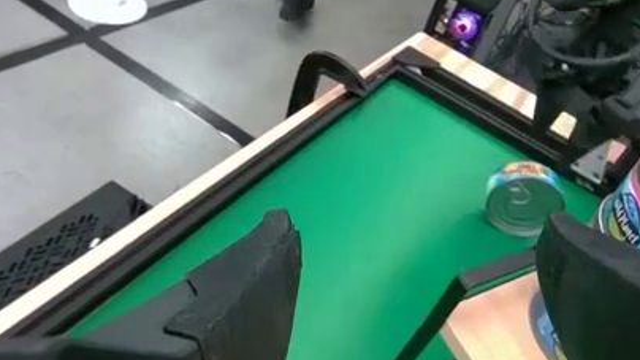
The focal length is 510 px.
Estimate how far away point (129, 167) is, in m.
1.547
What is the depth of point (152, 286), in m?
0.417
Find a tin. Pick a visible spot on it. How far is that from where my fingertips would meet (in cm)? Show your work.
Where the fingertips would meet: pixel (416, 239), depth ≈ 11.0 cm
Tin: pixel (525, 199), depth ≈ 58.2 cm
Forward = object depth - fingertip depth = 58.2 - 11.0 = 47.2 cm
Right of the fingertips ≈ 16.7 cm
Down from the fingertips ≈ 3.7 cm
Total distance = √(forward² + right² + down²) = √(47.2² + 16.7² + 3.7²) = 50.2 cm
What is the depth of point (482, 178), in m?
0.666
